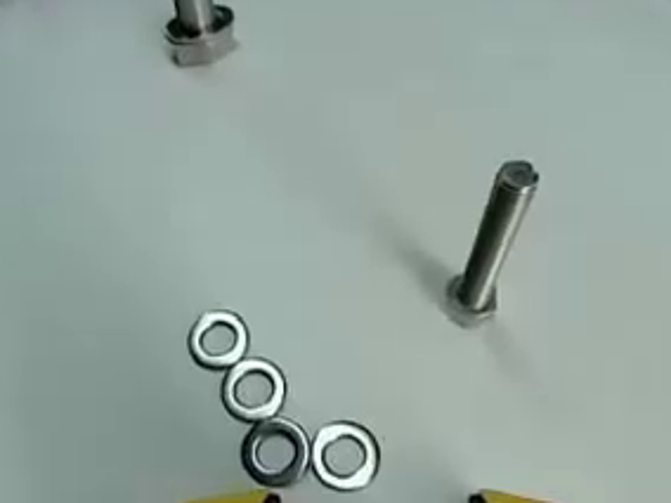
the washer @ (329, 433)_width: 18 millimeters
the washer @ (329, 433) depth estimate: 137 millimeters
